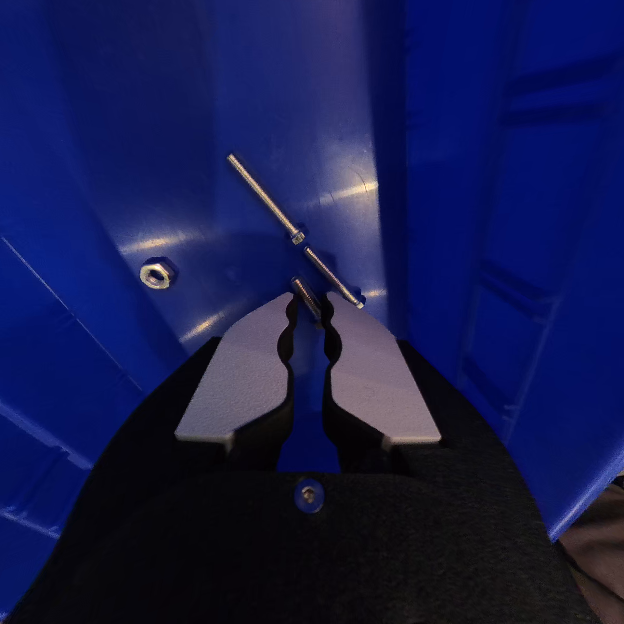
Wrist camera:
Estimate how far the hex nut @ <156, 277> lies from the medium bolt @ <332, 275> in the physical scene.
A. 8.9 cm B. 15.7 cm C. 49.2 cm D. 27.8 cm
A. 8.9 cm
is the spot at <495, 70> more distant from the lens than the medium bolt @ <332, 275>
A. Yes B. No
B. No
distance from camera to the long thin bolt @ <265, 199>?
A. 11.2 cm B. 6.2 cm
A. 11.2 cm
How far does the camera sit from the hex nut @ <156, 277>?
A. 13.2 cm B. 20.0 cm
A. 13.2 cm
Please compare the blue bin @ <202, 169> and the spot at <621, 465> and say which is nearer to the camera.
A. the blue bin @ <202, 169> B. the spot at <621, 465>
B. the spot at <621, 465>
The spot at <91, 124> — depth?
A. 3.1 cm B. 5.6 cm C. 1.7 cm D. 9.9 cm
D. 9.9 cm
